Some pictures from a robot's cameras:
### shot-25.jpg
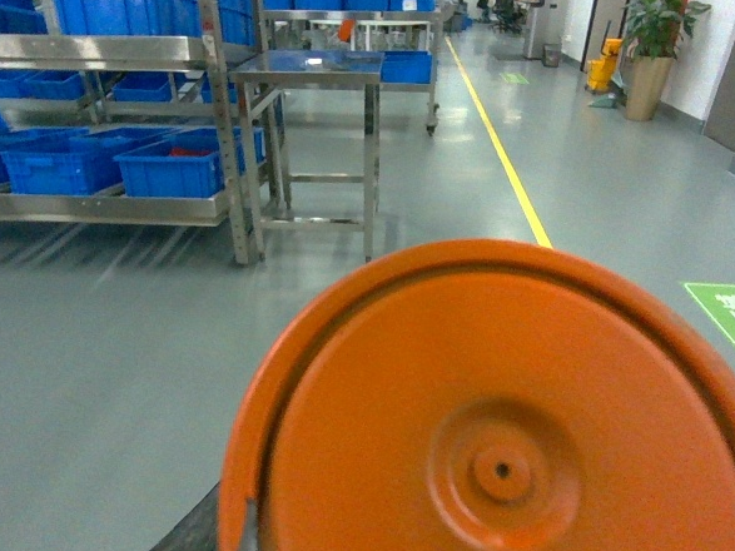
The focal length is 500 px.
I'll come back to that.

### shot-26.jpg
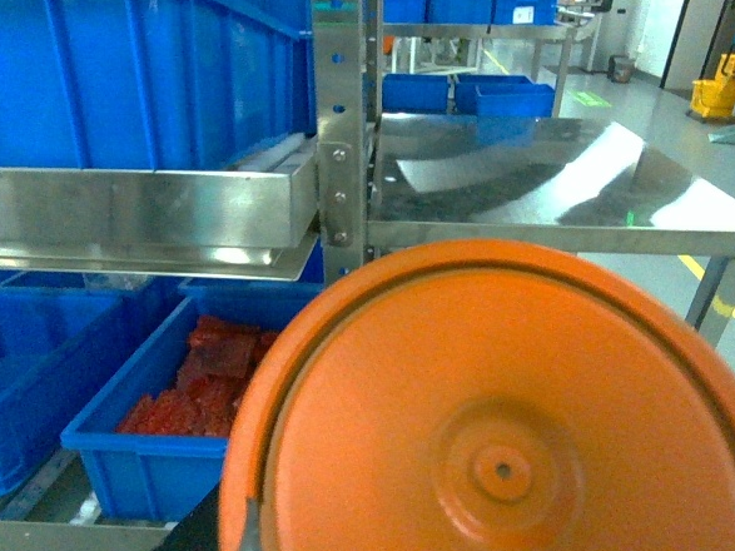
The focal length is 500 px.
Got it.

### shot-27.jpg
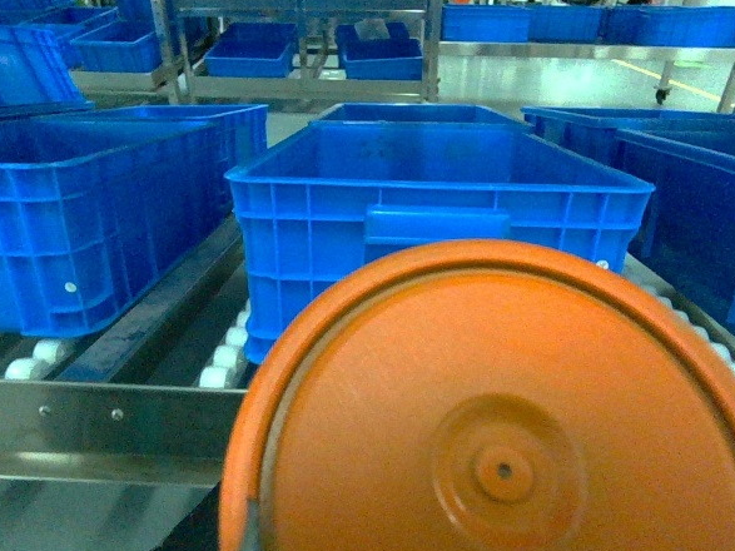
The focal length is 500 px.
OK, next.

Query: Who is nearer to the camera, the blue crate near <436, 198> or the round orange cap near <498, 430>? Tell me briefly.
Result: The nearer one is the round orange cap.
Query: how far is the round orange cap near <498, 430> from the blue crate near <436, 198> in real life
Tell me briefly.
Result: 26.1cm
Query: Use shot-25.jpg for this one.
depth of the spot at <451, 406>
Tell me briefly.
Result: 10.3cm.
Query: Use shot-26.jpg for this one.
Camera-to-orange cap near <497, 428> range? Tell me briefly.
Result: 14.2cm or so.
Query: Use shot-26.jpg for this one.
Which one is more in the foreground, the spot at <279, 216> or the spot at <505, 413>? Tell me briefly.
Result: The spot at <505, 413> is in front.
